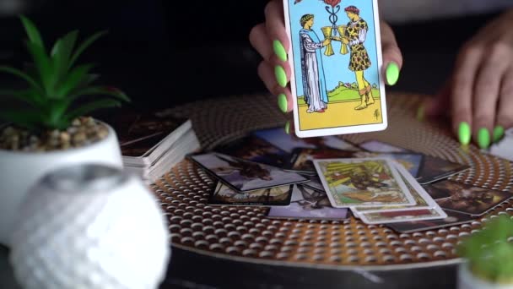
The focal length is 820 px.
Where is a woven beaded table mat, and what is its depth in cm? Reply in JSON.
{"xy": [316, 233], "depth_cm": 68.6}
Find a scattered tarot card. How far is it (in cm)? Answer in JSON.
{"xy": [245, 172], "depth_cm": 78.2}
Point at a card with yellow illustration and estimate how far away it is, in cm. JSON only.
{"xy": [363, 182], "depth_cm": 75.3}
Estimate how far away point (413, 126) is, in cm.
91.3
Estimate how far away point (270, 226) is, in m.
0.696
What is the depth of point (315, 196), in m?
0.737
